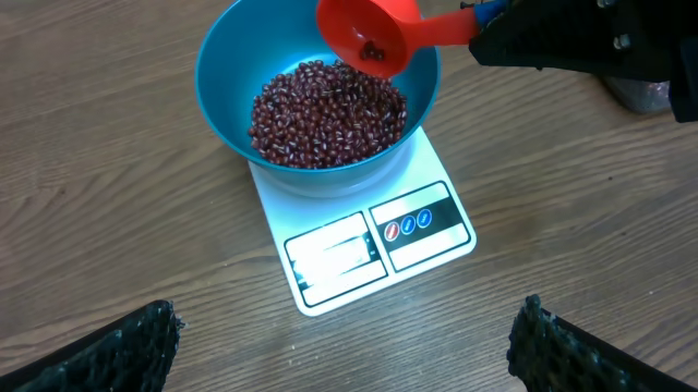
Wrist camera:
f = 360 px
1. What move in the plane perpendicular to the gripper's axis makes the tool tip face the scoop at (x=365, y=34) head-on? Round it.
Right by 1 cm; up by 7 cm
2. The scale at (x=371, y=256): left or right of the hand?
Right
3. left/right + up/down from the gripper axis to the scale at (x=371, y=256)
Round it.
Right by 2 cm; down by 9 cm
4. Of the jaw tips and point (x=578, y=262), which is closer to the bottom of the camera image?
The jaw tips
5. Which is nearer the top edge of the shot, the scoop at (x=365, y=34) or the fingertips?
The scoop at (x=365, y=34)
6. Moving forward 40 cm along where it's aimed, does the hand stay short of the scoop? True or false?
False
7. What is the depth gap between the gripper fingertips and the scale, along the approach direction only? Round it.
16 cm
